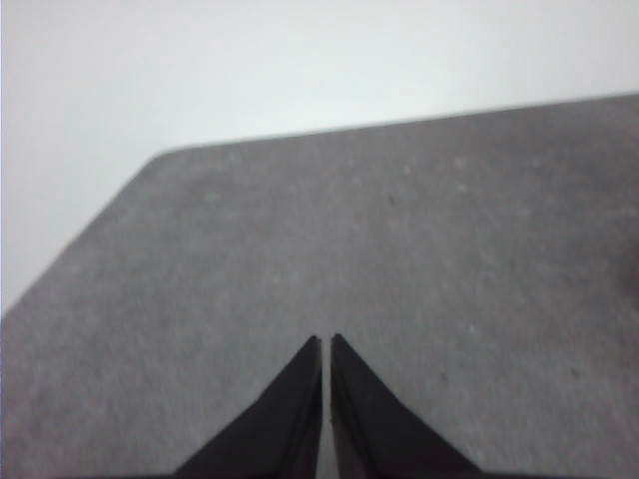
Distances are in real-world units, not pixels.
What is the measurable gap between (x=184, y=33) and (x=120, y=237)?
1.104ft

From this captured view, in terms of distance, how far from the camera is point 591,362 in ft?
0.876

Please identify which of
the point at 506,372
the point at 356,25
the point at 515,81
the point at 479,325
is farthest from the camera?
the point at 515,81

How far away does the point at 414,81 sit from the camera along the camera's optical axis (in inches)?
27.24

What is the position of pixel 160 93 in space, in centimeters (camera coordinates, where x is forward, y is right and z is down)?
(68.8, -25.2, -22.2)

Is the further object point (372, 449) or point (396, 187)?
point (396, 187)

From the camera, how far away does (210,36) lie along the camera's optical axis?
0.653 meters

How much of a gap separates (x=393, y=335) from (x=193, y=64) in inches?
21.46

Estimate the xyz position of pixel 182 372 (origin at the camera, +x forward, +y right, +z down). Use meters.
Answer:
(0.299, -0.095, 0.087)

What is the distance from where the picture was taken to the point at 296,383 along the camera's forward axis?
0.309 ft

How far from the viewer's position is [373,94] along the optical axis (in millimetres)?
699

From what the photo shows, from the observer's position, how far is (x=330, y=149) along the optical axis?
2.139 ft

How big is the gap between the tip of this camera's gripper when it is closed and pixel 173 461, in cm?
17.1

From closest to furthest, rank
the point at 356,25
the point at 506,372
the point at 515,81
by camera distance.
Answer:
the point at 506,372 < the point at 356,25 < the point at 515,81

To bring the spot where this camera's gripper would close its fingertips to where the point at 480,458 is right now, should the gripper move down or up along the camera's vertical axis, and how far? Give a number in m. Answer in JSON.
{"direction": "down", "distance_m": 0.078}

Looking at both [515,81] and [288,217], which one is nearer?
[288,217]

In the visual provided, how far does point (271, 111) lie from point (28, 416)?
1.759 feet

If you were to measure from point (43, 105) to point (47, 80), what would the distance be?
4.0 centimetres

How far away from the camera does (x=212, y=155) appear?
2.278ft

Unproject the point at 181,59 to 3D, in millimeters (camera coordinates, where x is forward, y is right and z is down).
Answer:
(667, -214, -265)

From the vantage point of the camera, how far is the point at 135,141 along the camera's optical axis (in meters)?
0.722

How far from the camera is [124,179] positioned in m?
0.752

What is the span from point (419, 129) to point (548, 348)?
46.4 centimetres

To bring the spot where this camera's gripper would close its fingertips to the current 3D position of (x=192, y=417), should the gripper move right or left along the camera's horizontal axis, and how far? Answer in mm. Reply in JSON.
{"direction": "left", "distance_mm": 80}

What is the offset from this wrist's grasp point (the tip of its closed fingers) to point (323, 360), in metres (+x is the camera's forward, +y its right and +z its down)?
(0.167, -0.003, 0.048)

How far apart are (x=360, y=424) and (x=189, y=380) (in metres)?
0.240

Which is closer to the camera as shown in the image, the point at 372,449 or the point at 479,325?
the point at 372,449
